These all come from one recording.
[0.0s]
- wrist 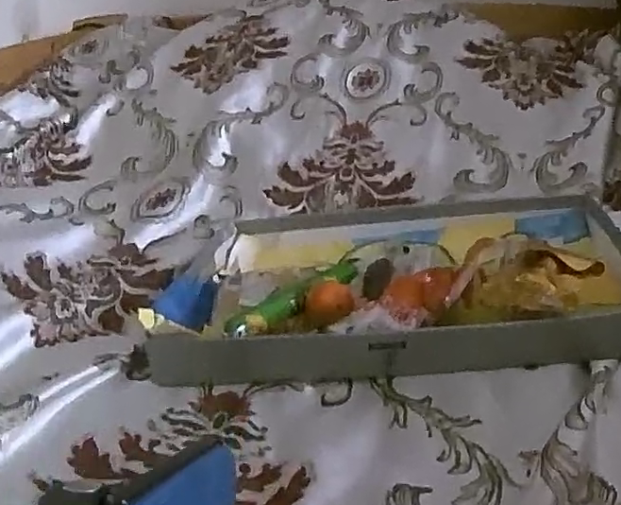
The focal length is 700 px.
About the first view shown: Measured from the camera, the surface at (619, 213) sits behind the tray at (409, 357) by 9 inches.
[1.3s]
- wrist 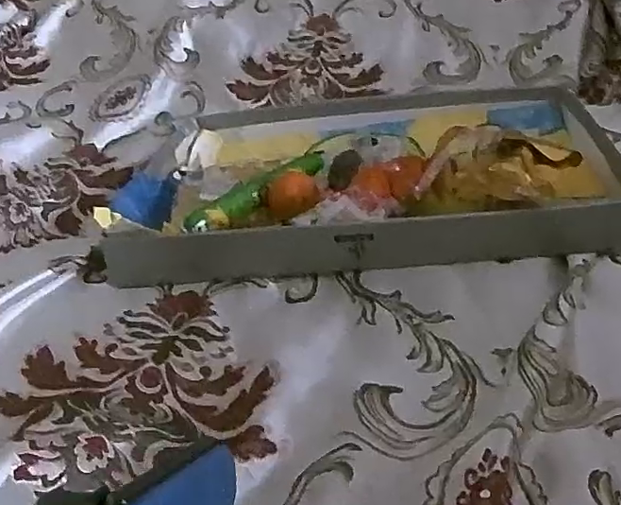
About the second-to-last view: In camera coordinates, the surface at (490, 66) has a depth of 34 inches.
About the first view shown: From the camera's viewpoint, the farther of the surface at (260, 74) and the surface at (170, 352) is the surface at (260, 74).
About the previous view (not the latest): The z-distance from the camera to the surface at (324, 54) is 36 inches.
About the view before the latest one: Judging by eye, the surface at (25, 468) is 15 inches from the camera.
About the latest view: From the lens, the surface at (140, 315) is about 17 inches away.
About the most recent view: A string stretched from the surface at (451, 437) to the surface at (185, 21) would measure 24 inches.
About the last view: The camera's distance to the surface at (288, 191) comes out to 19 inches.
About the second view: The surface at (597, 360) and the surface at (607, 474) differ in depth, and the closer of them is the surface at (607, 474).
